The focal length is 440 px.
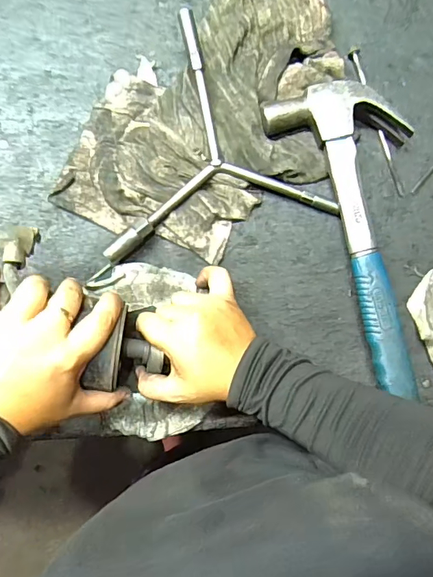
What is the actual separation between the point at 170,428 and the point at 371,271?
23.6 cm

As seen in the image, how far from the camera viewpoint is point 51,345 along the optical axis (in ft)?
1.041

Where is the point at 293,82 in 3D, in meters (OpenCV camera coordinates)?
(0.073, -0.192, 0.436)

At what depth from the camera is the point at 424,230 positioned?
43.8cm

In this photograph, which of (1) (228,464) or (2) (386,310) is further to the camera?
(2) (386,310)

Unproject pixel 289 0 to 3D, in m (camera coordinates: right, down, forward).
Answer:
(0.072, -0.275, 0.456)

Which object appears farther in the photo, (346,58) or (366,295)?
(346,58)

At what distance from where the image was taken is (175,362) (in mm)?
357

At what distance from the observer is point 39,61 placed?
0.450 meters

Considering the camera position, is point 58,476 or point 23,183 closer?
point 23,183

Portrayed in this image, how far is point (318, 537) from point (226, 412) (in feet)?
0.822

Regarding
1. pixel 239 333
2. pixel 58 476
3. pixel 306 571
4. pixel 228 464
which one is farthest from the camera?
pixel 58 476

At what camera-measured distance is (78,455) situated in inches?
47.26

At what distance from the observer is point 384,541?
0.531 ft

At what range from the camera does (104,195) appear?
1.390 ft

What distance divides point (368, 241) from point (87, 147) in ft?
0.897

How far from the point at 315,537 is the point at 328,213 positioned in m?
0.325

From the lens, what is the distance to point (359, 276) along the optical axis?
0.407m

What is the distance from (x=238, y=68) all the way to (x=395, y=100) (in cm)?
15.8

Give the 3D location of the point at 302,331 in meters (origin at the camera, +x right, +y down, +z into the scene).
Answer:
(0.087, 0.044, 0.436)

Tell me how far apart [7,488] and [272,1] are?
1229 mm

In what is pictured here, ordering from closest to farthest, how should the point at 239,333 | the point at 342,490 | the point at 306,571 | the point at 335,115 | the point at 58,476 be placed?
the point at 306,571, the point at 342,490, the point at 239,333, the point at 335,115, the point at 58,476

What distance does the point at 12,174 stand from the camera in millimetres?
435
